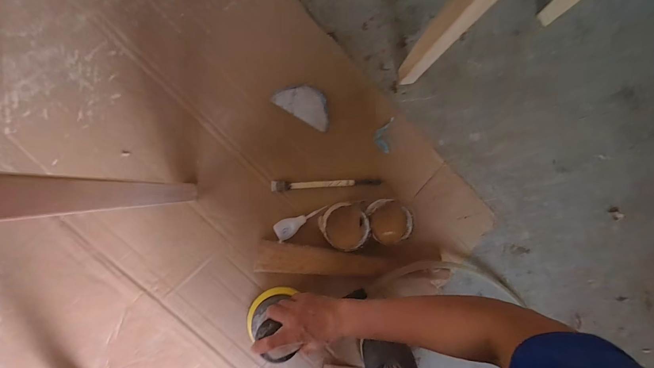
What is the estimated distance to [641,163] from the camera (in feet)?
2.05

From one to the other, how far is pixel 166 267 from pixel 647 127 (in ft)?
3.45

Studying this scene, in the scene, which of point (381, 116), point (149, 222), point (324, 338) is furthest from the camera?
point (381, 116)

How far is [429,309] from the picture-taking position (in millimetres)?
339

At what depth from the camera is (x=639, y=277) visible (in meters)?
0.63

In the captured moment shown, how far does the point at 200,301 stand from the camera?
500mm

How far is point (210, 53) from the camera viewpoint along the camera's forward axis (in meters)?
0.51

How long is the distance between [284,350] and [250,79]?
0.47 m

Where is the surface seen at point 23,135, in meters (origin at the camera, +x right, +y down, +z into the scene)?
(-0.503, -0.081, 0.466)

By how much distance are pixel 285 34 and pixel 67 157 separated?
1.433ft

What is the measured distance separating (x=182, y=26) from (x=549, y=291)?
89.7cm

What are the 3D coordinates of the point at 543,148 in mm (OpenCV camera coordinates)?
(454, -74, 590)

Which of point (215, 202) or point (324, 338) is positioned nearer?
point (324, 338)

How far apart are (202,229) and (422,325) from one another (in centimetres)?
38.7

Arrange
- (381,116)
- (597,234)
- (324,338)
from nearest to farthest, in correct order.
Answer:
(324,338)
(381,116)
(597,234)

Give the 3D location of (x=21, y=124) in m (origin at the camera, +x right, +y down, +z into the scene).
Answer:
(-0.506, -0.099, 0.466)

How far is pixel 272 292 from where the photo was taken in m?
0.52

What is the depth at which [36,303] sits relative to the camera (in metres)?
0.45

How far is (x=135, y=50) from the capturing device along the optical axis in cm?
48.7

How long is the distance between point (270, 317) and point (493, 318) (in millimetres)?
318

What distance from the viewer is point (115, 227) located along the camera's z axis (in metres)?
0.47

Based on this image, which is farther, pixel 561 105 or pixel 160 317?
pixel 561 105
